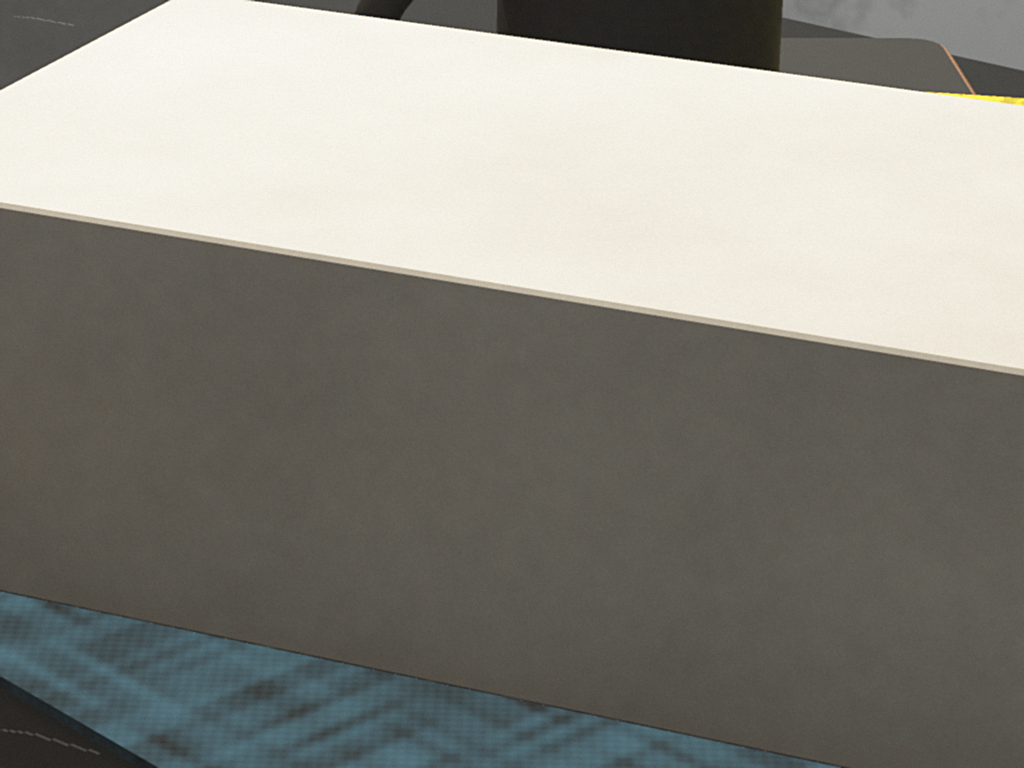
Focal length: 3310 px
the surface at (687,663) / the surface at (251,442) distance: 8.7 cm
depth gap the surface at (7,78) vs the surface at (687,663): 35.7 cm
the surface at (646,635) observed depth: 56.9 cm
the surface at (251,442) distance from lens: 58.6 cm
